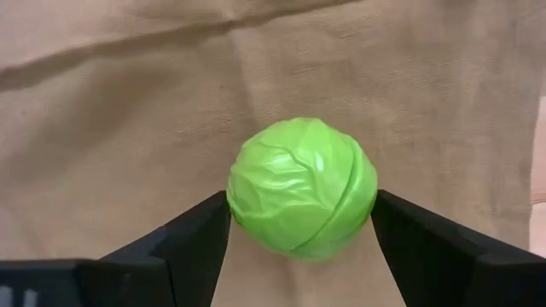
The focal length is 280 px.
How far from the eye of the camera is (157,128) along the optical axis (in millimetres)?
114

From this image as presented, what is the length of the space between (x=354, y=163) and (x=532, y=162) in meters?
0.101

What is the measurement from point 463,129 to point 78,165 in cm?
16.9

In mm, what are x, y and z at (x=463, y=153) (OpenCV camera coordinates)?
(85, 0, 125)

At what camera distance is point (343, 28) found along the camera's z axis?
0.345ft

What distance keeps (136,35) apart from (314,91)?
0.231ft

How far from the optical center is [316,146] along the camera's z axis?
90 millimetres

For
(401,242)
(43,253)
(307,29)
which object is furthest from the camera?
(43,253)

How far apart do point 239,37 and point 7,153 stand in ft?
0.354

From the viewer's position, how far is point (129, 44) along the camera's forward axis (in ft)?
0.337

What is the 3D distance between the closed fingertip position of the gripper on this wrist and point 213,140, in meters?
0.046

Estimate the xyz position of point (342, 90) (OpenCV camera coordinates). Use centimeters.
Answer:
(2.6, -2.6, 11.3)

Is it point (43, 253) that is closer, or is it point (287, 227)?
point (287, 227)

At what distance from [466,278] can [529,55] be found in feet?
0.350

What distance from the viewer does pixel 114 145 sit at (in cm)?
11.5

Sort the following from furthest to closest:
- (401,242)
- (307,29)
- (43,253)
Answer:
1. (43,253)
2. (307,29)
3. (401,242)

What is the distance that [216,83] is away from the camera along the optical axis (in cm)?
10.9

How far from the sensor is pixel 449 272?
64mm

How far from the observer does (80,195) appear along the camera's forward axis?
4.79 inches

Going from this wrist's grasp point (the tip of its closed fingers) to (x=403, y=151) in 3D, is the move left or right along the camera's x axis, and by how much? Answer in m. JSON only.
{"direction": "right", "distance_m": 0.045}

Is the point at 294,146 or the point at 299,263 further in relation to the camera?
the point at 299,263

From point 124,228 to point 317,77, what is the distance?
0.111m

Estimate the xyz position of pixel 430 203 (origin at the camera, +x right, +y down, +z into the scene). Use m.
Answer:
(0.073, 0.024, 0.133)

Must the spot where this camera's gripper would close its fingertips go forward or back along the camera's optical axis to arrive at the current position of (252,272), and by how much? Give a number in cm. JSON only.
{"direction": "forward", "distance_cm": 3.2}

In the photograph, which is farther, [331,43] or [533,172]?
[533,172]

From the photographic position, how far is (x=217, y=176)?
0.401 feet

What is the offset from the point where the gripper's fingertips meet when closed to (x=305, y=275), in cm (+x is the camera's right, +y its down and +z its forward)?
(0.4, 4.4, 3.4)
